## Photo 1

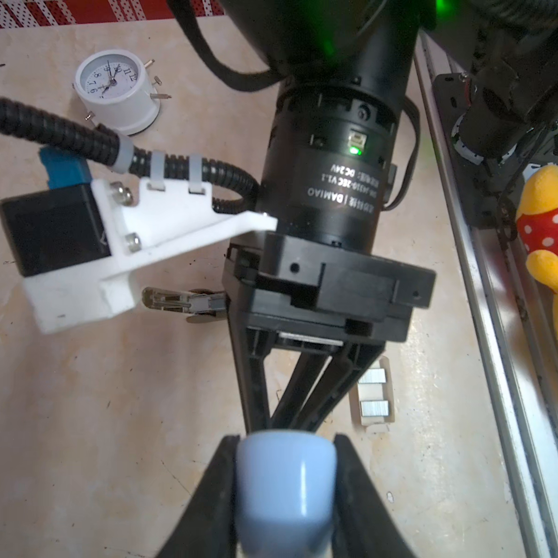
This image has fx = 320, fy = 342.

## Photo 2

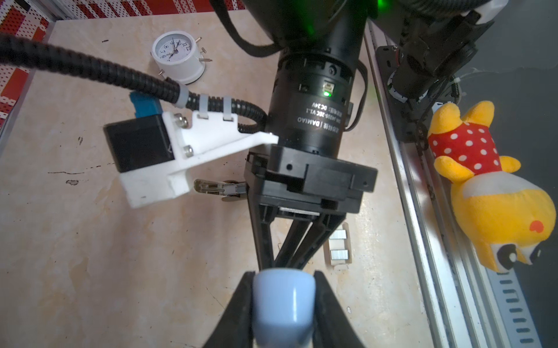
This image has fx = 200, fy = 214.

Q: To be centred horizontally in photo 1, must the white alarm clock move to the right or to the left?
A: right
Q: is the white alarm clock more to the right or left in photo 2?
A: left
